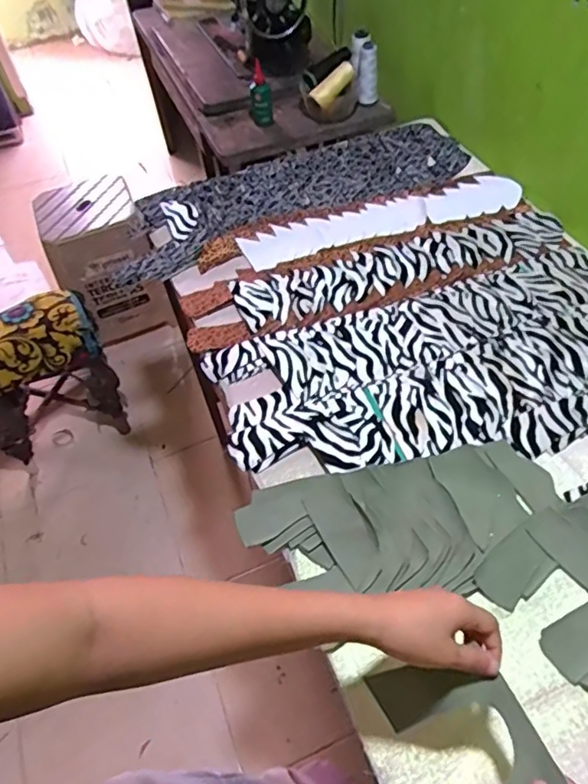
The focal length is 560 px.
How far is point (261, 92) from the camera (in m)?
1.127
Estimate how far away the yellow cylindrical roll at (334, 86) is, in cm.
115.3
